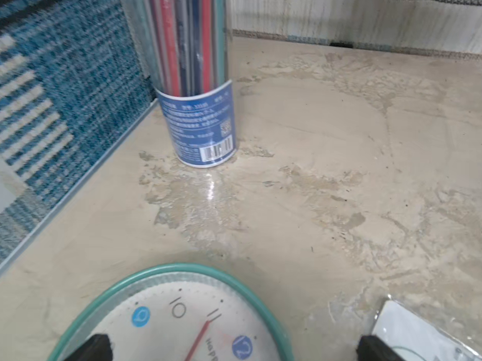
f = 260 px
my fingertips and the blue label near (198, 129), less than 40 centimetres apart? Yes
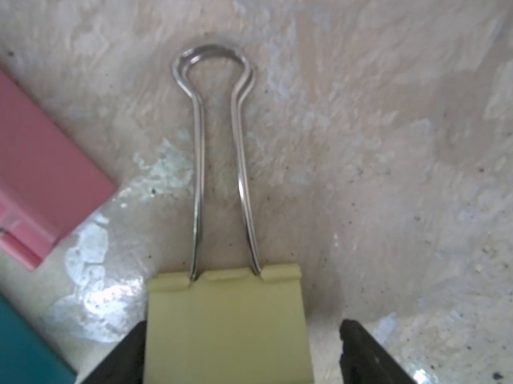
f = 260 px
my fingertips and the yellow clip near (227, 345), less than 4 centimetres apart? Yes
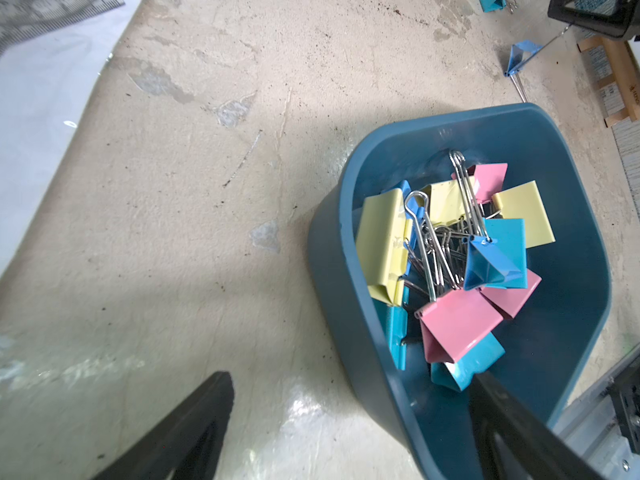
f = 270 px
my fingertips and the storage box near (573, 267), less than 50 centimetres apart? Yes
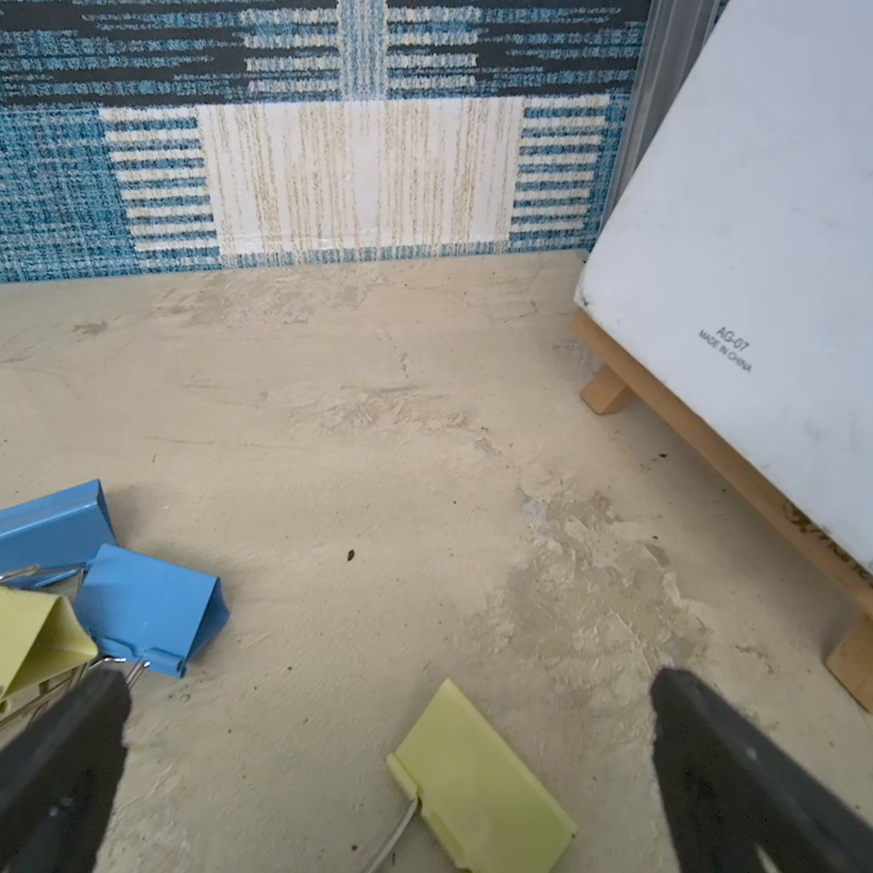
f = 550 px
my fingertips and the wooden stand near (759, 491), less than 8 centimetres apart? No
